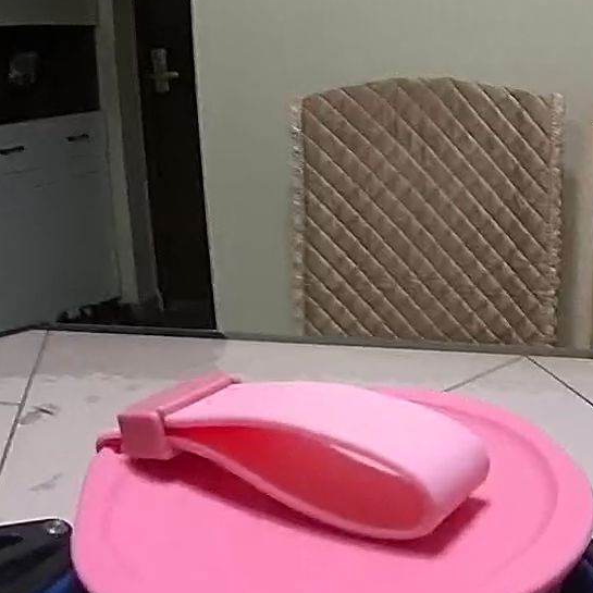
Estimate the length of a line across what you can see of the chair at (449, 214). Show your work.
Real size ≈ 40.3 cm
Edge pixels: (298, 214), (561, 214)
Apparent size = 561 - 298 = 263 px
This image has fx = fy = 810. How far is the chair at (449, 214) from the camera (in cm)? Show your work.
Depth = focal length × real size / apparent size = 810 × 40.3 / 263 = 124.1 cm
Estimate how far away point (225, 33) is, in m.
1.381
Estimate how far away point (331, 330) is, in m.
1.274
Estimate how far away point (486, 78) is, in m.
1.234
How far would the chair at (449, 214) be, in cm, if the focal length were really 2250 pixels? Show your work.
Depth = focal length × real size / apparent size = 2250 × 40.3 / 263 = 344.8 cm
